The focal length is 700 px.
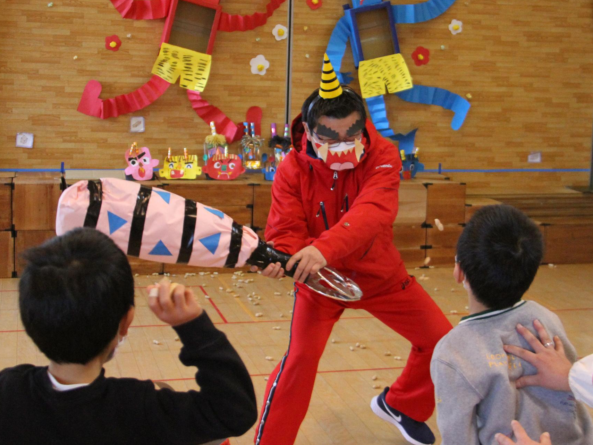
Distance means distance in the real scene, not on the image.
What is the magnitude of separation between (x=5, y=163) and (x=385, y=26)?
3485 millimetres

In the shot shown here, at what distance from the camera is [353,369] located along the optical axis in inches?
147

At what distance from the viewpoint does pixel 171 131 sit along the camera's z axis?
600 cm

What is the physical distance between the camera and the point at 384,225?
2.57 m

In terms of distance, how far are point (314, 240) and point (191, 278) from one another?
308 centimetres

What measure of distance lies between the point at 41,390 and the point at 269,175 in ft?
15.6

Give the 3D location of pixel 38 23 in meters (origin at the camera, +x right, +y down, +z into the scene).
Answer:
(-2.10, -1.62, 5.64)

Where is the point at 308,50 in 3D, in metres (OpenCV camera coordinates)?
(0.11, -1.54, 6.18)

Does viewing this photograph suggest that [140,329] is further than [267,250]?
Yes

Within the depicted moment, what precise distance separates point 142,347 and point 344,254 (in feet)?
6.36

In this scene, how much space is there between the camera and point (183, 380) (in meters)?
3.49

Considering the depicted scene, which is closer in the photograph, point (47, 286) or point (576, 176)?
point (47, 286)

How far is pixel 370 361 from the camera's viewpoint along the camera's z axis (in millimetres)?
3849

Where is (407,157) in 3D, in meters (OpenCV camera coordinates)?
(0.99, -0.58, 6.22)

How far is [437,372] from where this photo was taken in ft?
5.62

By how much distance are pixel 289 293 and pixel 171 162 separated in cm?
152

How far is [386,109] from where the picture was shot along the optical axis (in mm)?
6411

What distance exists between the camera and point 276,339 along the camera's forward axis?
13.6ft

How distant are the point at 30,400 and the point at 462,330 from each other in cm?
102

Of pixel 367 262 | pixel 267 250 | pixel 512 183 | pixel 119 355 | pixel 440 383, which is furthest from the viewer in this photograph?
pixel 512 183

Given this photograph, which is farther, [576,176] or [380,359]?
[576,176]

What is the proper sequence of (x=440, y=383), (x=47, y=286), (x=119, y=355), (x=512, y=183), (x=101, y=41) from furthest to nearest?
(x=512, y=183)
(x=101, y=41)
(x=119, y=355)
(x=440, y=383)
(x=47, y=286)

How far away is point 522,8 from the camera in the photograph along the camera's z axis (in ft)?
21.6
